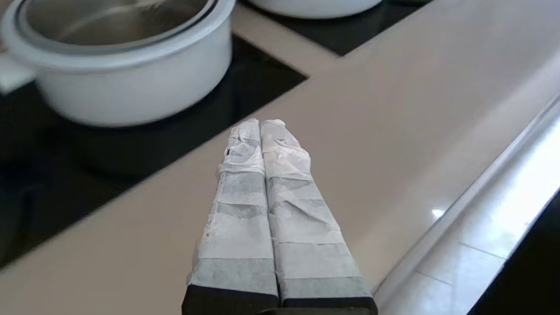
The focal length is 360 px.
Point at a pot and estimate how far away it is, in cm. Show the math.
Pixel: (135, 79)
Edge pixels: (1, 39), (231, 39)
Apparent size = 231 - 1 = 230 px
Real size ≈ 31.3 cm
Depth = focal length · real size / apparent size = 360 · 31.3 / 230 = 49.0 cm
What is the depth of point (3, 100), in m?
0.569
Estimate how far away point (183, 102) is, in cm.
52.3
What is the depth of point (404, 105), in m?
0.520
